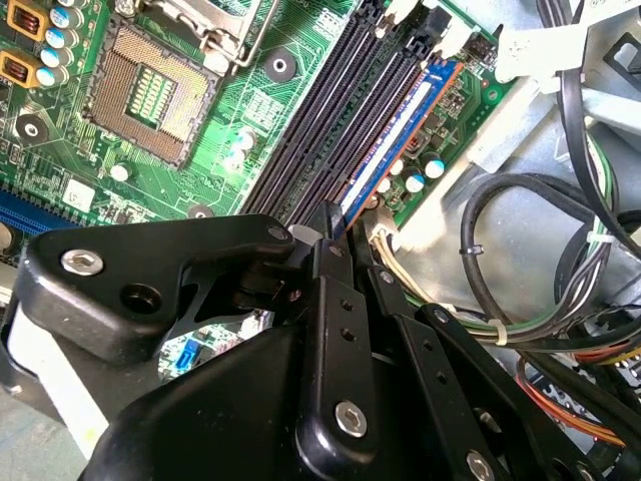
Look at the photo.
As far as I can tell, the point at [194, 178] is 17.2 centimeters from the camera.
The point at [218, 145] sits 16.5 centimeters from the camera.
The difference in camera distance, the point at [96, 135] minus the point at [76, 407], is 10.1 centimeters.
From the lens, the point at [560, 371] is about 16.1 centimeters away.
In the real scene, the point at [289, 125] and the point at [76, 407] are separated by 12.1 centimeters, point to point.
The depth of the point at [289, 125] is 15.6 centimeters.
The point at [619, 177] has a depth from the camera of 17.9 centimeters.
